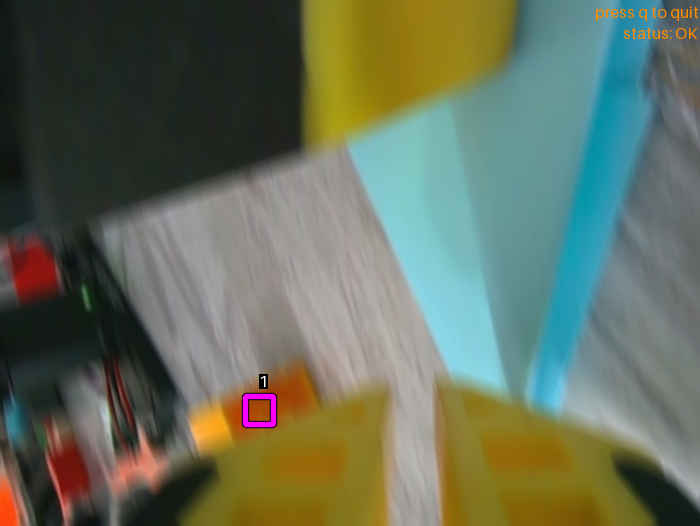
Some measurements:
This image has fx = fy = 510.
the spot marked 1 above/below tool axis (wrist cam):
Down: 2.1 inches
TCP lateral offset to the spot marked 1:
Left: 1.9 inches
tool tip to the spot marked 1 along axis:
2.0 inches
